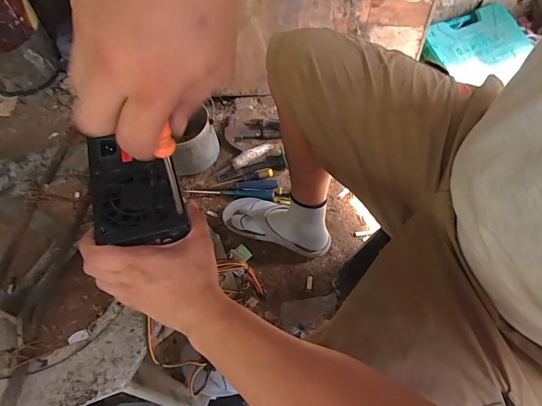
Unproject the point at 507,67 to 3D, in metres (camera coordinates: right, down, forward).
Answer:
(0.720, -0.413, 1.029)

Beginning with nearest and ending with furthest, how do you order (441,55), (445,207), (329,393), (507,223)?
(329,393) → (507,223) → (445,207) → (441,55)

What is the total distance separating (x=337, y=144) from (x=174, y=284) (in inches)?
11.33

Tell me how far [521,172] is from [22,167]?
64.7cm

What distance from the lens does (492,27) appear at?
1.066 m

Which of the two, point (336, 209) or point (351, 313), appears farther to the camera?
point (336, 209)

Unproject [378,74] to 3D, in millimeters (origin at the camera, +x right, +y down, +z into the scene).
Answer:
(137, -164, 431)

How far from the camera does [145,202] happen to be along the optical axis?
0.344m

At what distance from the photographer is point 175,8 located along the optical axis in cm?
16.3

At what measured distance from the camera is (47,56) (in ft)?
3.585

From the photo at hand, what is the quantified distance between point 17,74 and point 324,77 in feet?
3.493

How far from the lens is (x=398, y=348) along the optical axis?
0.313 meters

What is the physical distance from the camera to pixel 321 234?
0.765 metres

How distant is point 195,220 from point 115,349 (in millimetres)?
203

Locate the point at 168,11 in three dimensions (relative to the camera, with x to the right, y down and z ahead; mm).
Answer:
(-49, -92, 162)

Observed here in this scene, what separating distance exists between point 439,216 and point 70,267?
0.810 m

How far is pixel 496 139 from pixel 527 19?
140.8 cm

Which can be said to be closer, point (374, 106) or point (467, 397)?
point (467, 397)

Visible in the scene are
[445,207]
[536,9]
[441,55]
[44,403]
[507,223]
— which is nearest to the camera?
[507,223]

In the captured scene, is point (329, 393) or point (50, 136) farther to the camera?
point (50, 136)

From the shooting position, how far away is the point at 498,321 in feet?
1.014

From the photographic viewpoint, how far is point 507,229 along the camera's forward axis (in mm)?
259

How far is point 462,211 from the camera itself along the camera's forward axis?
1.054ft
